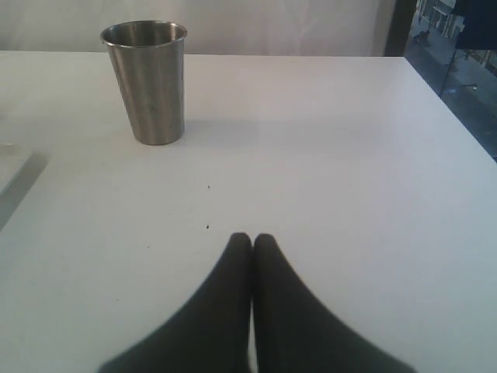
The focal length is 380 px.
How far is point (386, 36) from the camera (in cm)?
76.0
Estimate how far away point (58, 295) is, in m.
0.287
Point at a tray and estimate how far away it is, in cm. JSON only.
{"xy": [12, 179], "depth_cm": 38.9}
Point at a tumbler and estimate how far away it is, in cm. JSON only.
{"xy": [148, 81], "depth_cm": 39.8}
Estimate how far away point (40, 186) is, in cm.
39.6
